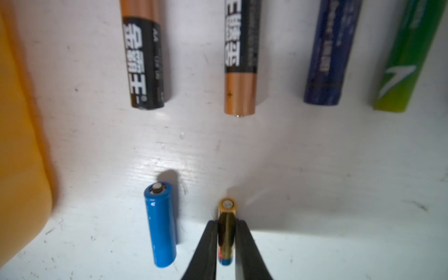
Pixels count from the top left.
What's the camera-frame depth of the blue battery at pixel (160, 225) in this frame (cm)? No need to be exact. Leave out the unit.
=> 9
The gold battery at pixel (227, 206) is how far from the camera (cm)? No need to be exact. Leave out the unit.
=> 9
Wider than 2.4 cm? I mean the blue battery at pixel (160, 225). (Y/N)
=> N.
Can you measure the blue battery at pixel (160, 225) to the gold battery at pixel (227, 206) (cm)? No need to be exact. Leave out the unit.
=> 4
